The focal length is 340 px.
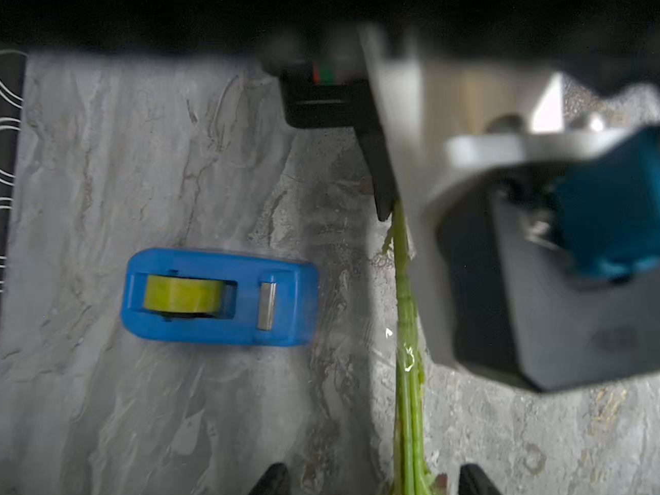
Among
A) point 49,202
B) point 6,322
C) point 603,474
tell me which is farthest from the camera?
point 6,322

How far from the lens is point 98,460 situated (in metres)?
0.309

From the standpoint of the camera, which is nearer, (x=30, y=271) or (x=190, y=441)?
(x=190, y=441)

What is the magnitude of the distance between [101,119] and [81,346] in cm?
17.9

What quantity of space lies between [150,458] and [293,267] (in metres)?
0.201

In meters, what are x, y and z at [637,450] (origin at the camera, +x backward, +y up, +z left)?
(-0.157, -0.100, -0.161)

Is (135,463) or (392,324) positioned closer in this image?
(392,324)

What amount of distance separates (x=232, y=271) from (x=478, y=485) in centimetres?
16.6

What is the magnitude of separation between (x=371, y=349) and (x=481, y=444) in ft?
0.268

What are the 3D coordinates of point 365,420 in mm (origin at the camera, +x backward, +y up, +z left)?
(-218, -103, -24)

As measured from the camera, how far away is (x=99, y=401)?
31.2 centimetres

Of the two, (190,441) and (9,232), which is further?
(9,232)

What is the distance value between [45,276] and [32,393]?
9.9 cm

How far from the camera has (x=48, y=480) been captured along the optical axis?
1.082 ft

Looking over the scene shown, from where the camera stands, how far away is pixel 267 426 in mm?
247

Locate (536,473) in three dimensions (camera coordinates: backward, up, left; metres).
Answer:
(-0.177, -0.119, -0.116)

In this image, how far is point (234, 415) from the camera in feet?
0.846

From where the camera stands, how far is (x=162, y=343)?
11.25 inches

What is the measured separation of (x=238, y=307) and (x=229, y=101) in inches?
5.64

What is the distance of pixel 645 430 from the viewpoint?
0.511 feet

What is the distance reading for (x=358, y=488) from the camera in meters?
0.219

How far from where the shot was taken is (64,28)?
0.057 meters

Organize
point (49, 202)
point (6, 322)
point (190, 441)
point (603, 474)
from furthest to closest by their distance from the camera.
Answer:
point (6, 322), point (49, 202), point (190, 441), point (603, 474)
